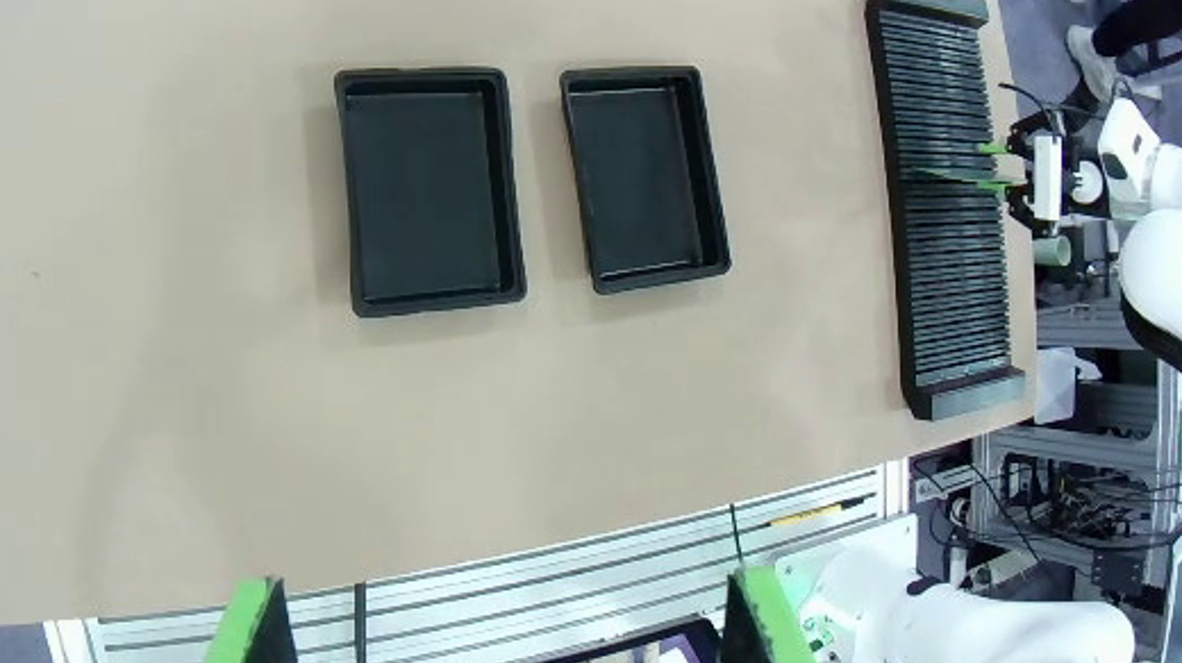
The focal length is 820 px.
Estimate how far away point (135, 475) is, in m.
0.584
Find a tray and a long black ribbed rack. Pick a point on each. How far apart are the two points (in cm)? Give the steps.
Tray: pixel (428, 130), depth ≈ 64.6 cm
Long black ribbed rack: pixel (958, 368), depth ≈ 82.8 cm
Gap across the image ≈ 60.8 cm
Depth gap = 82.8 - 64.6 = 18.2 cm
Straight-line distance = sqrt(gap across the image^2 + depth gap^2) = sqrt(60.8^2 + 18.2^2) = 63.5 cm
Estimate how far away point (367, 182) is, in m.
0.632
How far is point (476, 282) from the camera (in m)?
0.665
